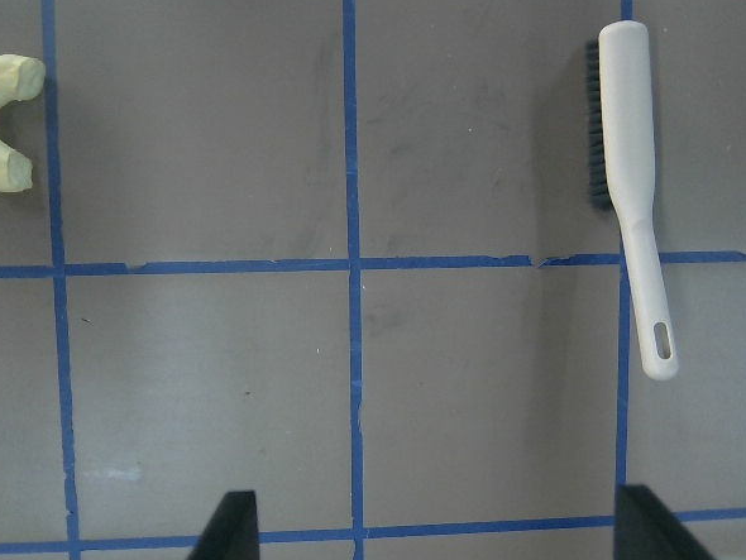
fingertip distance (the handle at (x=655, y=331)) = 35.9 cm
